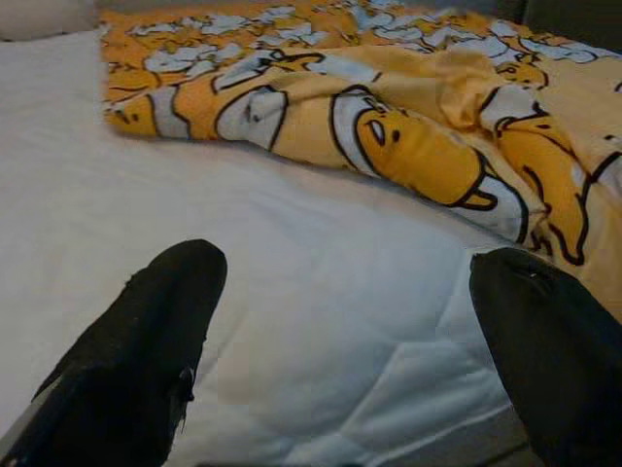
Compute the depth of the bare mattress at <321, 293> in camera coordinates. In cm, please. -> 31.9cm.
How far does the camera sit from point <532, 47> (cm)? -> 72.4cm.
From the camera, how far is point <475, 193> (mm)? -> 347mm.
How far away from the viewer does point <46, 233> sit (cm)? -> 37.5cm.
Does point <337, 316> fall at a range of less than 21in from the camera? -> Yes.
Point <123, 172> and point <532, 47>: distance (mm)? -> 729mm.
